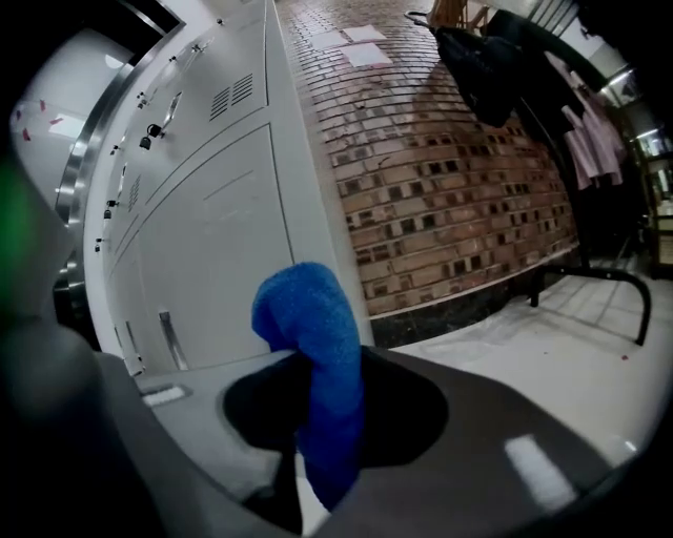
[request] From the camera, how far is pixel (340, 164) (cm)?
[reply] 53.4 cm
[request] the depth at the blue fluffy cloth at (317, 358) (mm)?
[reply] 85 mm
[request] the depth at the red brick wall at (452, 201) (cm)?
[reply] 48.3 cm
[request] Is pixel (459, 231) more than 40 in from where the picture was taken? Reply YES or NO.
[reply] NO
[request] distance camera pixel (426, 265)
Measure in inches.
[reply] 20.3 in
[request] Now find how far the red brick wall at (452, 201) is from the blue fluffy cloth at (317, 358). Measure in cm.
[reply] 66.0 cm
